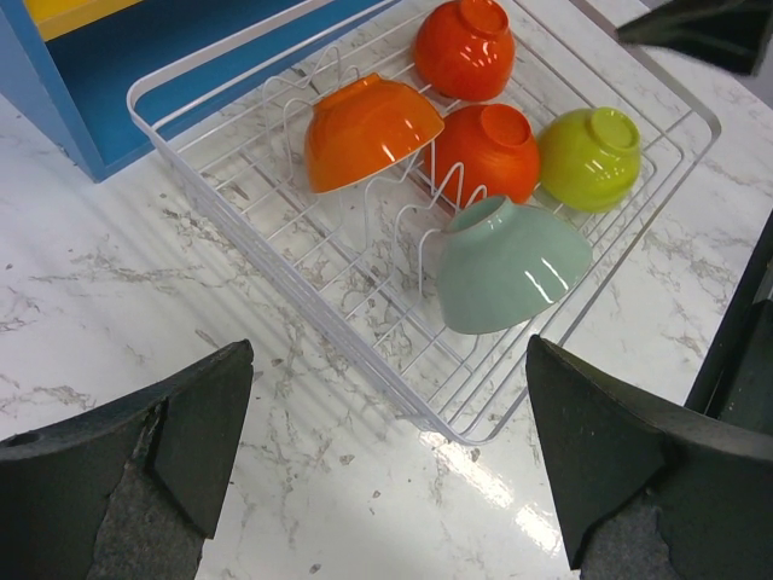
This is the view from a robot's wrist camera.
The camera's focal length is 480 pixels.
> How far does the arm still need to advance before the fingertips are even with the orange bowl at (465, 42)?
Looking down the gripper's axis, the fingertips are behind the orange bowl at (465, 42) by 38.9cm.
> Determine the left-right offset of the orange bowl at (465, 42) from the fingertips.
Compared with the fingertips, the orange bowl at (465, 42) sits off to the side by 7.1cm to the right.
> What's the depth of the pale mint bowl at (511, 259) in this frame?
The estimated depth of the pale mint bowl at (511, 259) from the camera is 31.0cm.
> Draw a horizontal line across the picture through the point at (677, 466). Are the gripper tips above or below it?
In the picture, the gripper tips are above the point at (677, 466).
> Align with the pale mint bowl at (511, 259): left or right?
With respect to the fingers, the pale mint bowl at (511, 259) is located on the right.
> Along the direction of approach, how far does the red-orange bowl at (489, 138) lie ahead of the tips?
The forward distance from the fingertips along the tool axis to the red-orange bowl at (489, 138) is 27.1cm.
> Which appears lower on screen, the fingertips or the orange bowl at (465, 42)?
In the frame, the fingertips appear lower than the orange bowl at (465, 42).
